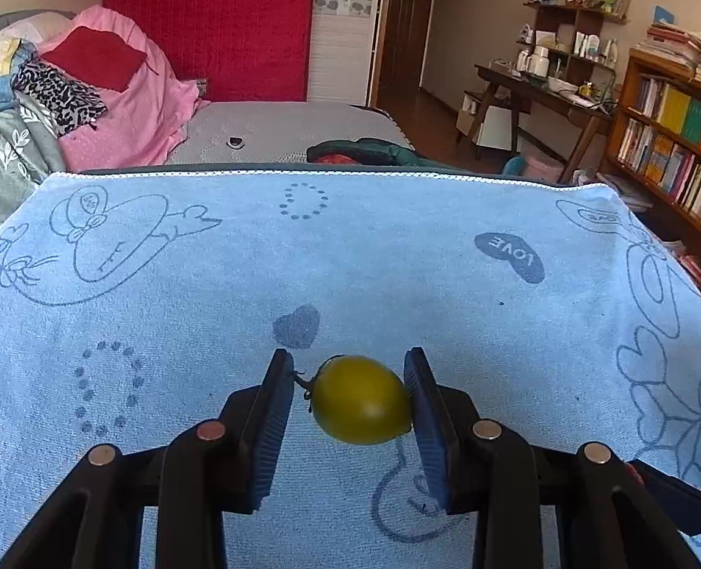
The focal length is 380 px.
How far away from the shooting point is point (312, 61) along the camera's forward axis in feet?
8.935

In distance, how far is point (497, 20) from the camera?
2.633 m

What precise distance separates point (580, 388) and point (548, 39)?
2661 mm

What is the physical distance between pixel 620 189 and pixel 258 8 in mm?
2626

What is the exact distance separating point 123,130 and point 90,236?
3.276 feet

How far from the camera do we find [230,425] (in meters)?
0.084

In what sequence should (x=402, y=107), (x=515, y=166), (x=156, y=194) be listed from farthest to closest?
(x=402, y=107), (x=515, y=166), (x=156, y=194)

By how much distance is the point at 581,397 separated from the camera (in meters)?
0.218

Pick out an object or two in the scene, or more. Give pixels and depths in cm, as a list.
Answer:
- desk (541, 91): 157.7 cm
- blue towel (169, 322): 22.6 cm
- small yellow-green tomato (361, 400): 10.3 cm

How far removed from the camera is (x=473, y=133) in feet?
8.412

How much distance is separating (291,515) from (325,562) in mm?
29

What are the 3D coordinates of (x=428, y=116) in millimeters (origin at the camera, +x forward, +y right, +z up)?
(3585, 820, 1741)

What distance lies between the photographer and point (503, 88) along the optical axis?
2.400m

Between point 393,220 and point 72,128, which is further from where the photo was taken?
point 72,128

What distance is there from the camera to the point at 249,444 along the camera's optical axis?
0.078m

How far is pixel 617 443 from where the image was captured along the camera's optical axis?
19.0 centimetres

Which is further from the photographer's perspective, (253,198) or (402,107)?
(402,107)

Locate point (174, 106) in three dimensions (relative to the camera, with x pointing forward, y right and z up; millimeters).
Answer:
(1522, -851, 848)
